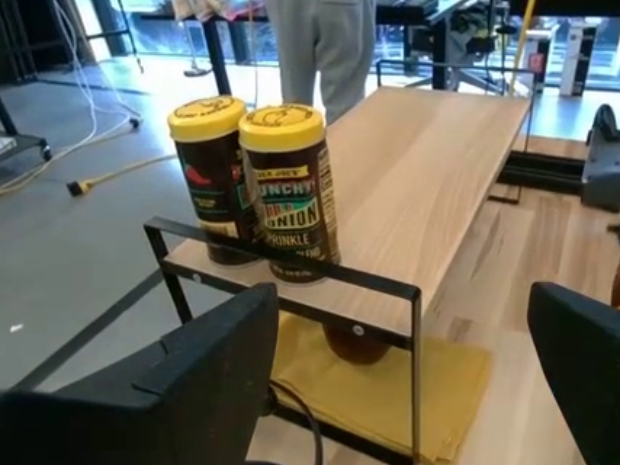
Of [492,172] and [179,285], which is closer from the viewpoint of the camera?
[179,285]

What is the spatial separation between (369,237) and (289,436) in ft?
0.585

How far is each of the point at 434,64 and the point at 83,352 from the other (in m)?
1.878

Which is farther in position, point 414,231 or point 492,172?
point 492,172

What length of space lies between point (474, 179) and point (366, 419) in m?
0.222

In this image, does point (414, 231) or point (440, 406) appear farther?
point (440, 406)

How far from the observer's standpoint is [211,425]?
7.4 centimetres

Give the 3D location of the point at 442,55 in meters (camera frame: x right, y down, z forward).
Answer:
(0.626, -0.833, 2.159)

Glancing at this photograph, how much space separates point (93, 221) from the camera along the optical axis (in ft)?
7.380

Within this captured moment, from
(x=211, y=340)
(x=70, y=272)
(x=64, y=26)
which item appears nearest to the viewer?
(x=211, y=340)

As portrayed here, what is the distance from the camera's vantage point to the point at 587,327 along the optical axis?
0.078m

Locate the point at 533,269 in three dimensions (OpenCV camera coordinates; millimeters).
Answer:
(253, 42, 510)

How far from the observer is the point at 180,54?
13.123 feet

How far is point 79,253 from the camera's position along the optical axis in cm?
205.1

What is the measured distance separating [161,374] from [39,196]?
2801 mm

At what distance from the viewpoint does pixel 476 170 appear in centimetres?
41.1

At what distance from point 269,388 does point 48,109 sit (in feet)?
12.617

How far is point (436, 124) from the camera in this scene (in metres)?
0.505

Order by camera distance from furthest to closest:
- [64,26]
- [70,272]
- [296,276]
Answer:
[64,26] > [70,272] > [296,276]

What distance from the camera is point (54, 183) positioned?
262.1cm

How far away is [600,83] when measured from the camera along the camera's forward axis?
2954 millimetres

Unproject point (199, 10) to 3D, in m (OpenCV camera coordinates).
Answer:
(-0.491, -0.996, 2.150)

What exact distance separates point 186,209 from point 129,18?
2.543 meters
